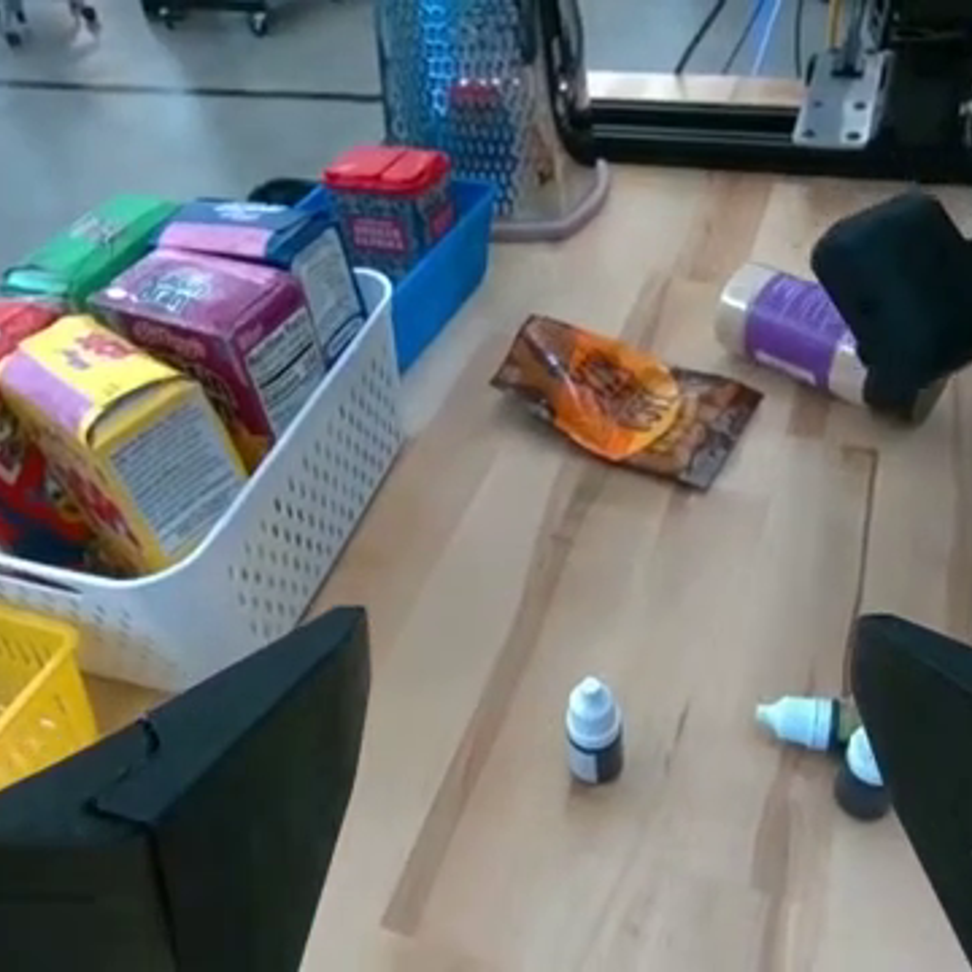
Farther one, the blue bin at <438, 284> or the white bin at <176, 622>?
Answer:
The blue bin
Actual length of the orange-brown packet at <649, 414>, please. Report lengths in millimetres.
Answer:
120 mm
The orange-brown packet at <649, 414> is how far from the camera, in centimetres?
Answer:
43.3 cm
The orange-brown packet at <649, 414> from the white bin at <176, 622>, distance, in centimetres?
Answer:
23.9 cm
